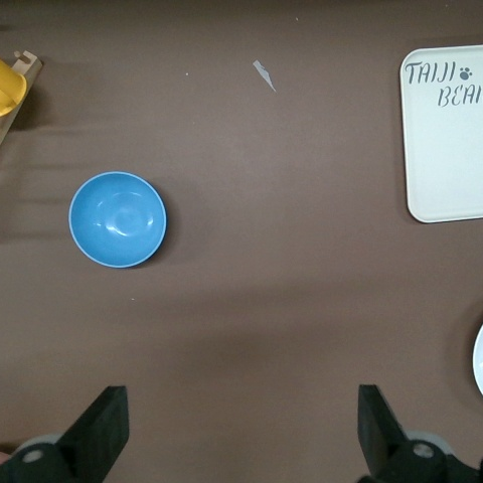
Query: From this photo, how wide is the blue bowl at (117, 210)? Tell me briefly.
Result: The real-world width of the blue bowl at (117, 210) is close to 0.134 m.
